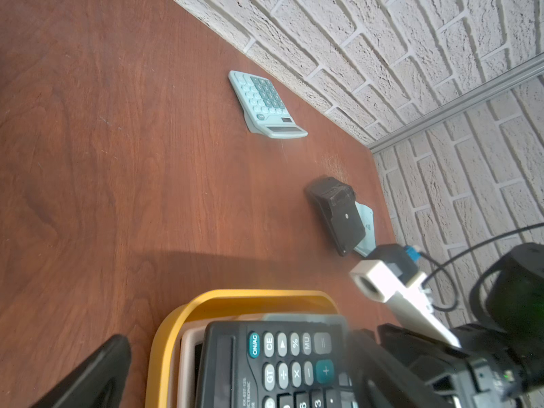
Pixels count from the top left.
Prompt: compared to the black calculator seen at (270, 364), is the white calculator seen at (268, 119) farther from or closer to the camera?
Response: farther

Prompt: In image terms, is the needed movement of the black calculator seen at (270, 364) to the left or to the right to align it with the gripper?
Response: left

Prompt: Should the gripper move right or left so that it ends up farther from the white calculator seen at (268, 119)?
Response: left

